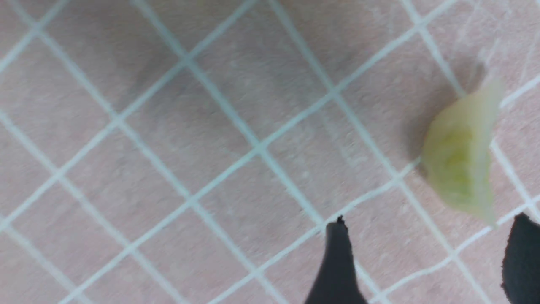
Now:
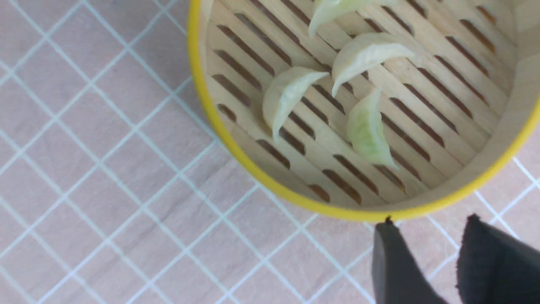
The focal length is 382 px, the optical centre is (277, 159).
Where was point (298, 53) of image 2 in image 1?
out of view
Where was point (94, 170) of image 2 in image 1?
out of view
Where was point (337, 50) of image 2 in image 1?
out of view
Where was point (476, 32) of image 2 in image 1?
out of view
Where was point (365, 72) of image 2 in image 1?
out of view
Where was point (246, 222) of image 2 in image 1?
out of view
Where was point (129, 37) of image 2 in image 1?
out of view
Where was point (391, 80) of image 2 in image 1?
out of view
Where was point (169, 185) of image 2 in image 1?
out of view
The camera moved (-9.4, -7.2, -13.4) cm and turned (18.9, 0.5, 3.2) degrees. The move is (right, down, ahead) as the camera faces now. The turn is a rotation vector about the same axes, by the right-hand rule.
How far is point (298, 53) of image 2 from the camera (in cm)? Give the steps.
Same point in image 1: out of view, so can't triangulate
Depth ≈ 26.4 cm
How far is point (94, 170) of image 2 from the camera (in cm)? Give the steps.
Same point in image 1: out of view, so can't triangulate
Depth ≈ 30.0 cm
